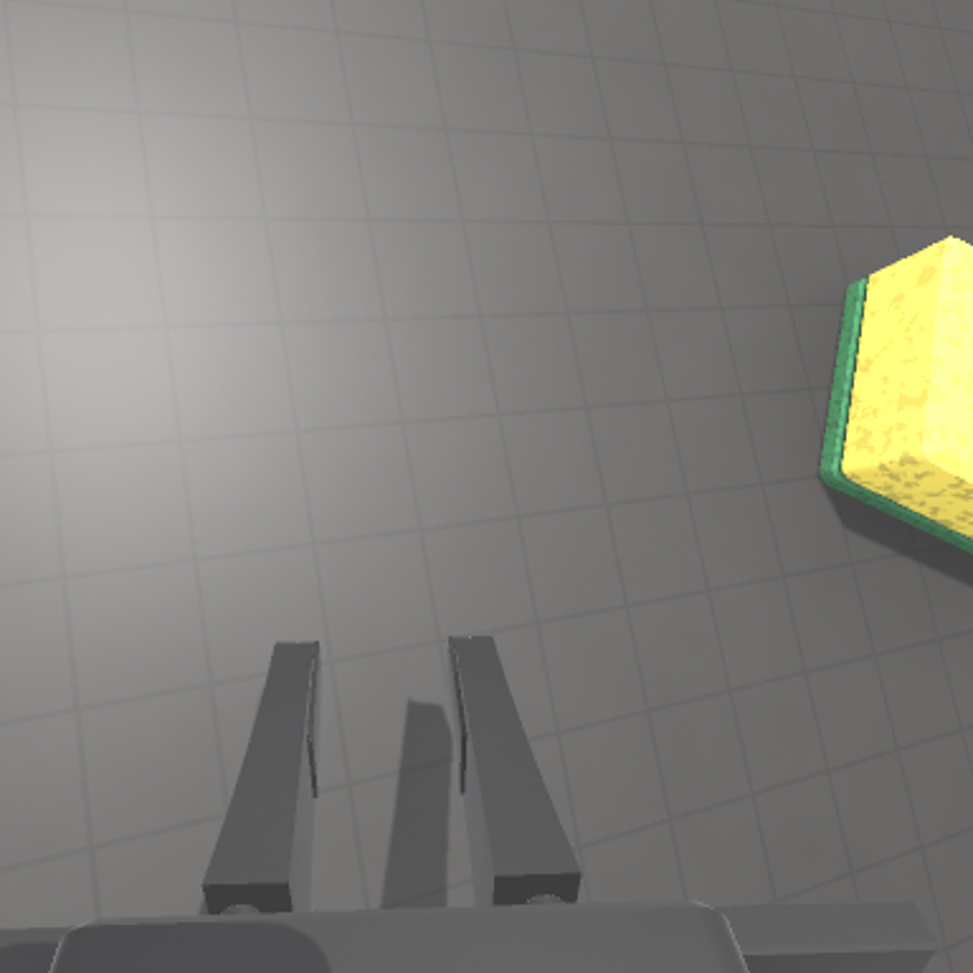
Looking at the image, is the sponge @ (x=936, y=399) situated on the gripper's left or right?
Right.
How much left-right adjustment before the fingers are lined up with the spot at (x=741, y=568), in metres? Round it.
Right 0.09 m.
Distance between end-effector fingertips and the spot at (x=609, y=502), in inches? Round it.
3 in.
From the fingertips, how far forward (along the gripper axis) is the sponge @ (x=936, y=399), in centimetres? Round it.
6 cm.
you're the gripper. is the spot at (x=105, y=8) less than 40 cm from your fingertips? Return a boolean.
True
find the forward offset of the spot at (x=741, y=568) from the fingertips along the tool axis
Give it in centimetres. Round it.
5 cm.
